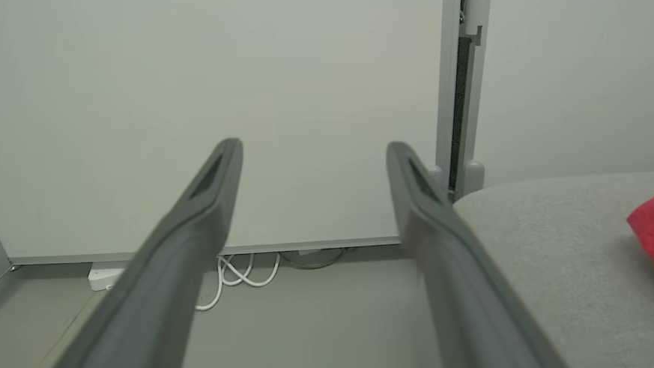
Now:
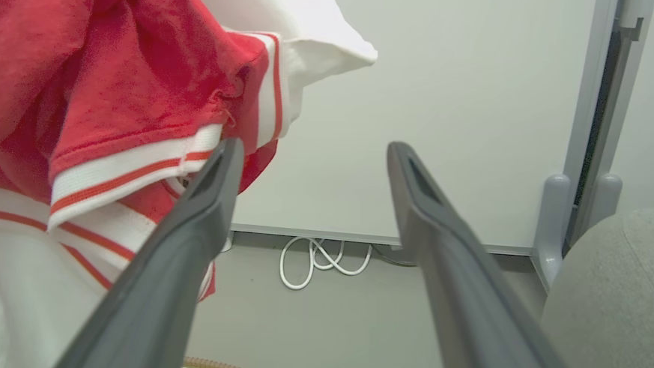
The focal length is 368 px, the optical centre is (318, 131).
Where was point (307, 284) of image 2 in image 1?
[216, 303]
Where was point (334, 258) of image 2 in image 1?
[243, 272]
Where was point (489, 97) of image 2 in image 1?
[365, 102]
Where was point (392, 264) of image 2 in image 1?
[300, 270]
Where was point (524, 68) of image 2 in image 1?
[391, 74]
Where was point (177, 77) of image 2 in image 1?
moved
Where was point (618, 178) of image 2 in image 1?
[480, 163]
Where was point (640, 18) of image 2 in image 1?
[479, 26]
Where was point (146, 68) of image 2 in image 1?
moved
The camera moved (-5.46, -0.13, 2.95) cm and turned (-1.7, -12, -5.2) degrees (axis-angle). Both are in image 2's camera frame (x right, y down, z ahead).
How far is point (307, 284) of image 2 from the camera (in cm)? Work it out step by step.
Same point in image 1: (216, 303)
Lens distortion: small
Corrected for the turn = (216, 303) rotated by (1.7, 12, 5.2) degrees = (282, 278)
Disparity in x = 282 - 307 = -25 px
Pixels from centre = 282 - 318 = -36 px
Depth = (focal length * move right - pixels from centre * move ahead) / disparity = (368 * (-5.46) - (-36) * 2.95) / (-25) = (-2009.28 - (-106.2)) / (-25) = -1903.08 / (-25) = 76.1 cm
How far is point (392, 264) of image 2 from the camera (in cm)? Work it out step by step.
Same point in image 1: (300, 270)
Lens distortion: small
Corrected for the turn = (300, 270) rotated by (1.7, 12, 5.2) degrees = (365, 260)
Disparity in x = 365 - 392 = -27 px
Pixels from centre = 365 - 318 = 47 px
Depth = (focal length * move right - pixels from centre * move ahead) / disparity = (368 * (-5.46) - 47 * 2.95) / (-27) = (-2009.28 - 138.65) / (-27) = -2147.93 / (-27) = 79.6 cm
